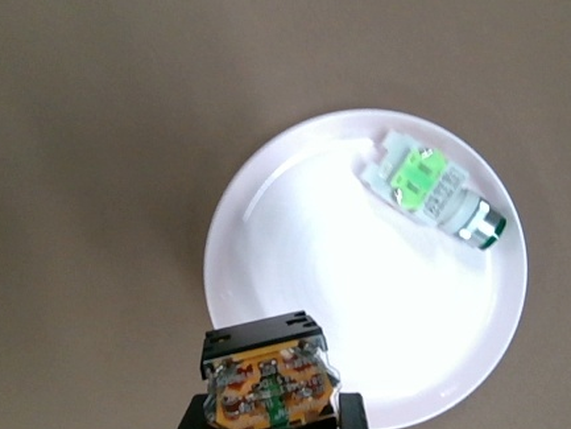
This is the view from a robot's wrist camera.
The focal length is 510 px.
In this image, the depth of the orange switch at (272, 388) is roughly 13.5 cm.
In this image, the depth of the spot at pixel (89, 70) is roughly 30.2 cm.
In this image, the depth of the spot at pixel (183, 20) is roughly 30.1 cm.
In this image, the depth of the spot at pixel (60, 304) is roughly 30.4 cm.
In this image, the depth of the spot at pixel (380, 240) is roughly 29.3 cm.
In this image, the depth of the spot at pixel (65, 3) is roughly 30.2 cm.
